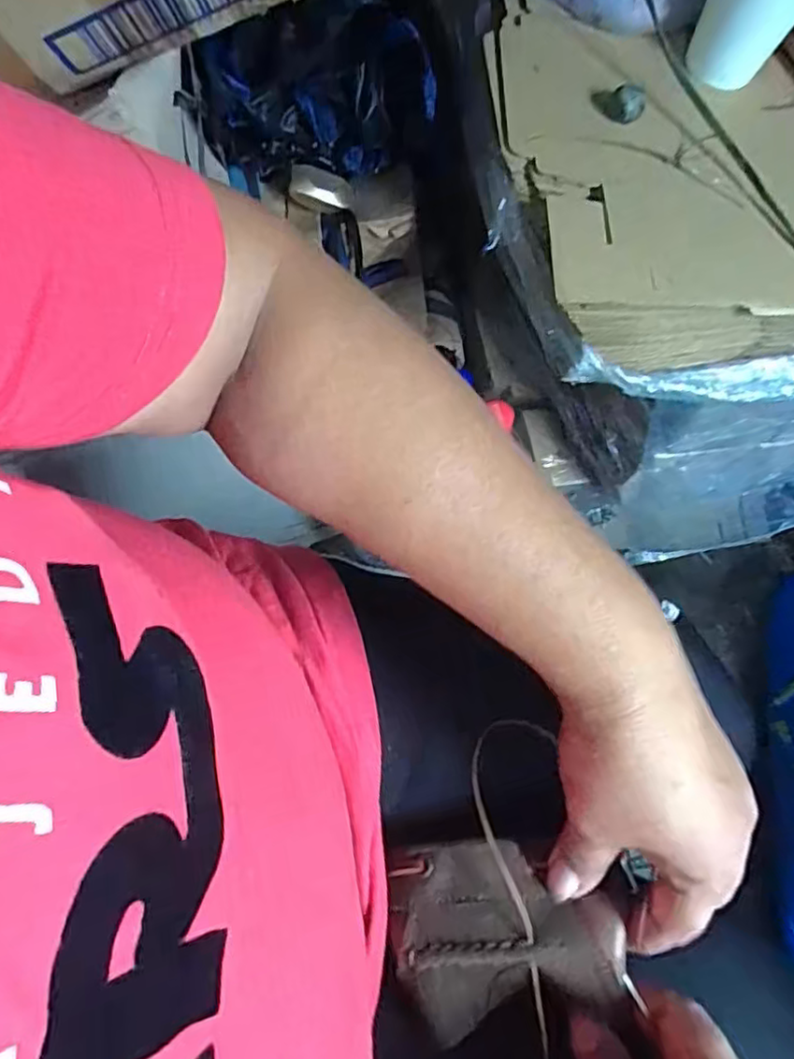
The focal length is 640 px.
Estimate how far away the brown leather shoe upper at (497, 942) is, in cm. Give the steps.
Opposite edges: (390, 940), (627, 940)
Real size ≈ 10.3 cm
Size in pixels = 627 - 390 = 237 px
Depth = focal length · real size / size in pixels = 640 · 10.3 / 237 = 27.8 cm
